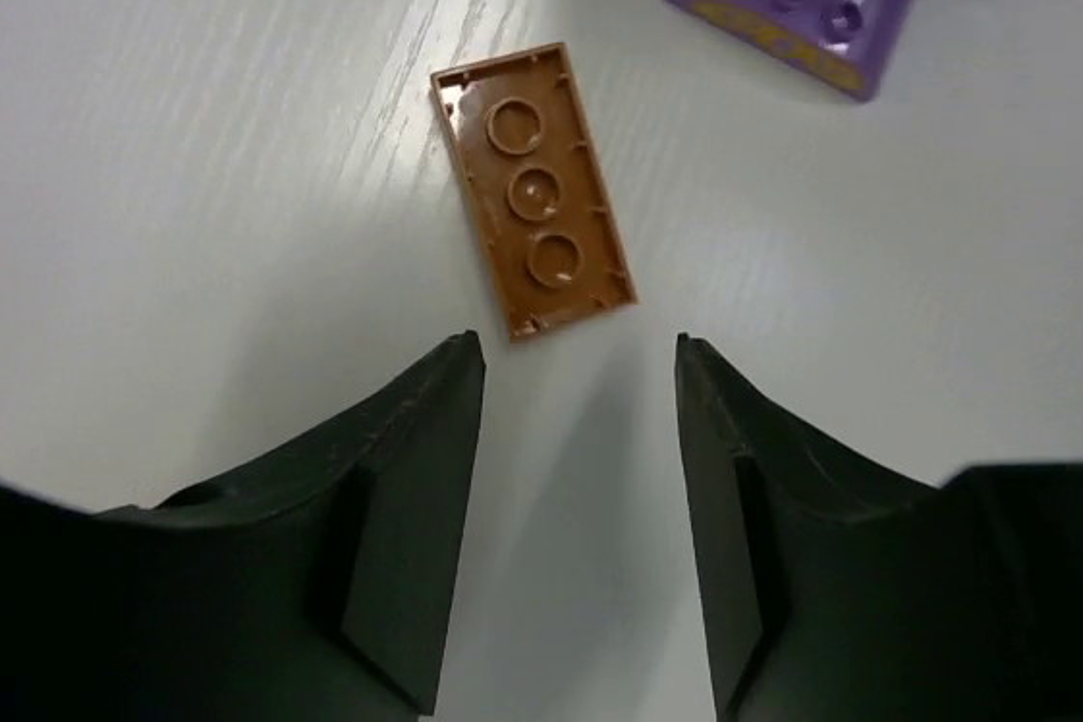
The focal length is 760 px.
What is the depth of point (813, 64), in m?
0.194
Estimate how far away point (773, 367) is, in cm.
20.3
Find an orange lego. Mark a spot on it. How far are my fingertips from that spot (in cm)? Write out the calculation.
Where the fingertips would meet: pixel (575, 353), depth ≈ 14.9 cm
Orange lego: pixel (510, 109), depth ≈ 17.5 cm
Forward = object depth - fingertip depth = 17.5 - 14.9 = 2.6 cm
Right of the fingertips ≈ -1.6 cm
Down from the fingertips ≈ -5.3 cm
Straight-line distance = sqrt(forward^2 + right^2 + down^2) = sqrt(2.6^2 + (-1.6)^2 + (-5.3)^2) = 6.1 cm
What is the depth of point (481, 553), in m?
0.186
